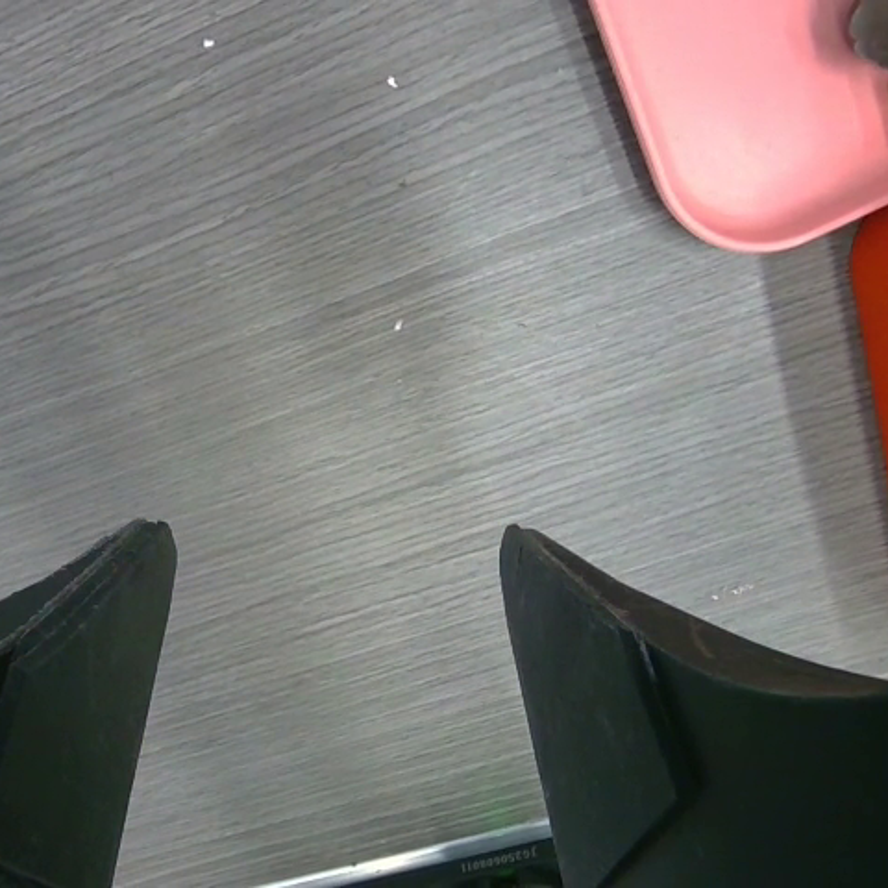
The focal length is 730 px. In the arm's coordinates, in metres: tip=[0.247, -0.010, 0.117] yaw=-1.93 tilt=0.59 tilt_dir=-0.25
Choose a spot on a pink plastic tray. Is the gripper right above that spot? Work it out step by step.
Pink plastic tray: at (766, 128)
Spot straight below the gripper: (358, 412)
Gap right in the picture ≈ 0.119 m
Gap up in the picture ≈ 0.090 m
Picture right, in the arm's axes = (cos(yaw), sin(yaw)) = (cos(-1.93), sin(-1.93)) = (-0.352, -0.936)
Picture up, in the arm's axes = (-sin(yaw), cos(yaw)) = (0.936, -0.352)
Move = gap right × picture right + gap up × picture up = 0.119 × (-0.352, -0.936) + 0.090 × (0.936, -0.352) = (0.042, -0.143) m
New position = tip + move = (0.247, -0.010) + (0.042, -0.143) = (0.289, -0.153) m
Distance to move = √(0.042² + (-0.143)²) = 0.149 m
Lined up (within 0.02 m)? 0.149 ≥ 0.02, so no
